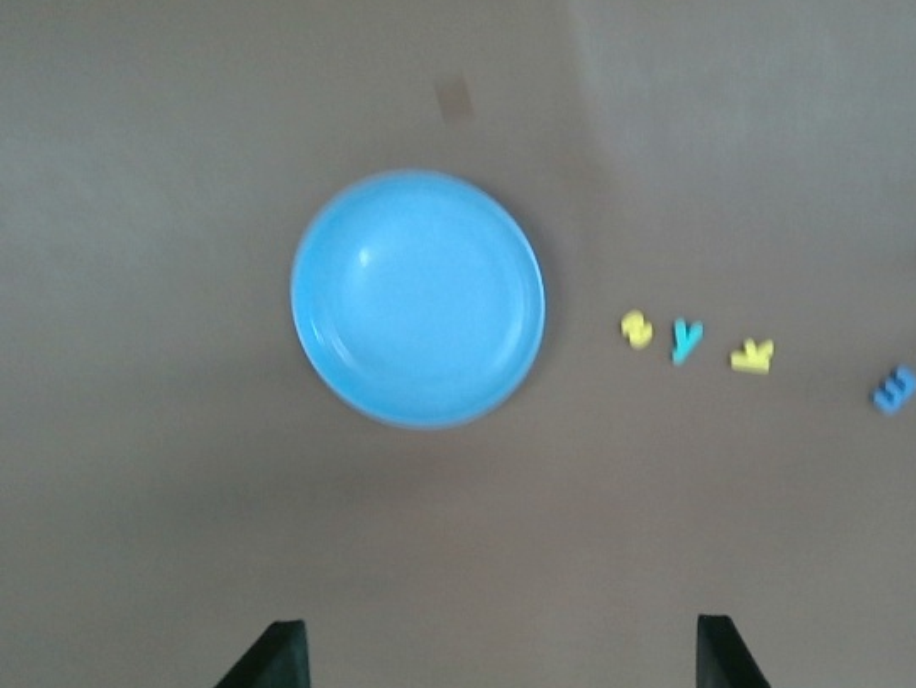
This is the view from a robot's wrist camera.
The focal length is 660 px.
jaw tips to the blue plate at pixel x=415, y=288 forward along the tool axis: 38 centimetres
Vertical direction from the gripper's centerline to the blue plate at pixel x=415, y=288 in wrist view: up
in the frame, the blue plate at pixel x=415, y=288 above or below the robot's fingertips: above
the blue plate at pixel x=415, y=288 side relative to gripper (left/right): left
